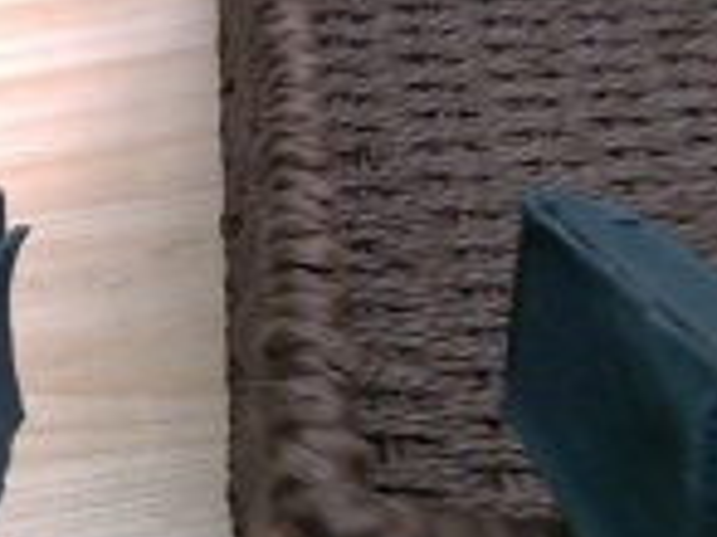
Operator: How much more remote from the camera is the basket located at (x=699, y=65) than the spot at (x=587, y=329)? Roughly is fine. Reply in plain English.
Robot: The range offset of the basket located at (x=699, y=65) beyond the spot at (x=587, y=329) is 22 centimeters.
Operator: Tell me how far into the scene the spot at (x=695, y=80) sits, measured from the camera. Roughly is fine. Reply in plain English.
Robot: Looking through the camera, the spot at (x=695, y=80) is about 31 centimeters away.
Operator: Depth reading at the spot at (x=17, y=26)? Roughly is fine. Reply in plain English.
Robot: The range from the camera to the spot at (x=17, y=26) is 31 centimeters.
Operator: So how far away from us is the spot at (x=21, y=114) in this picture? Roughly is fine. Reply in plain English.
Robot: The distance between the camera and the spot at (x=21, y=114) comes out to 29 centimeters.
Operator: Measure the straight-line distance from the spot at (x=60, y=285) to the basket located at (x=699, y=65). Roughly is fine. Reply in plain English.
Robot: The segment joining the spot at (x=60, y=285) and the basket located at (x=699, y=65) has a length of 18 centimeters.
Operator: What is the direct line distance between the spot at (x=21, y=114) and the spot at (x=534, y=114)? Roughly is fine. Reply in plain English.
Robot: As the crow flies, the spot at (x=21, y=114) to the spot at (x=534, y=114) is 14 centimeters.
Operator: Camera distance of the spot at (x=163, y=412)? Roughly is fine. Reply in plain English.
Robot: As far as I can tell, the spot at (x=163, y=412) is 24 centimeters from the camera.
